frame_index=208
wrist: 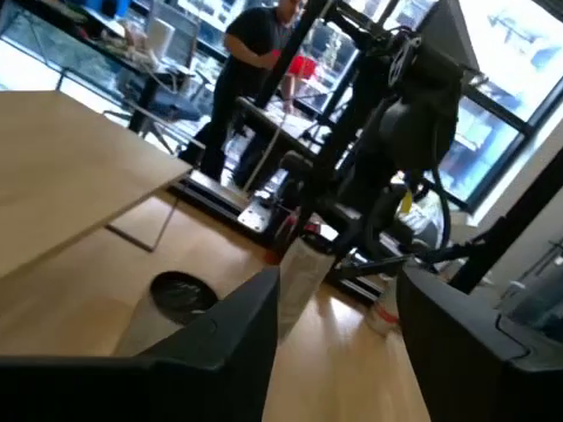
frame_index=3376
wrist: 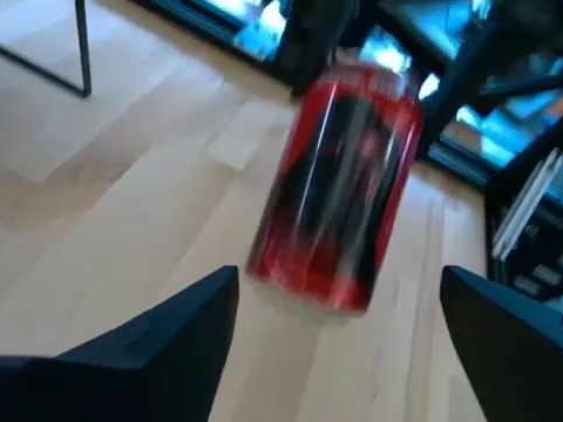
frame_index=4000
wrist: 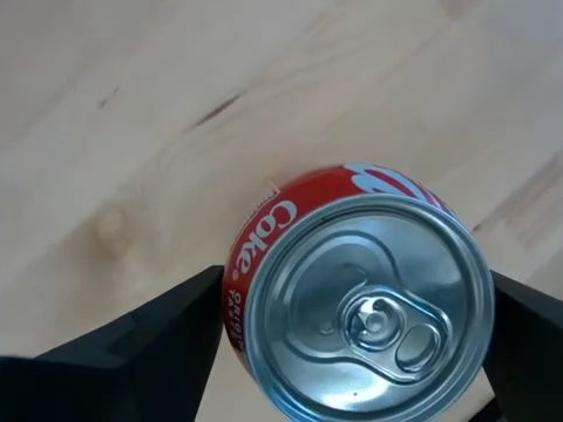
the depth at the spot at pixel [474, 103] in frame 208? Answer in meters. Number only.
3.40
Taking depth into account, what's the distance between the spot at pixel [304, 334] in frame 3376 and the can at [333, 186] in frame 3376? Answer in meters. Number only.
0.21
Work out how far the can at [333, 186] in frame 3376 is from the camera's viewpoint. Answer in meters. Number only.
0.17
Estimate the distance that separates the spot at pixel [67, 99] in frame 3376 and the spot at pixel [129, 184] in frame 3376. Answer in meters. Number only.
0.12
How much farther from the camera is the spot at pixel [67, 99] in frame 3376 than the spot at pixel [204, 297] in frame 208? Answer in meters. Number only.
0.12
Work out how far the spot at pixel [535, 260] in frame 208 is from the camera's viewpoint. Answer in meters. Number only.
3.24
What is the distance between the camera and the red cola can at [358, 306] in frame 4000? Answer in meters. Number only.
0.08
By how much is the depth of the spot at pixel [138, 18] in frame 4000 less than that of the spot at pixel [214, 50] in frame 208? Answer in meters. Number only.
3.14
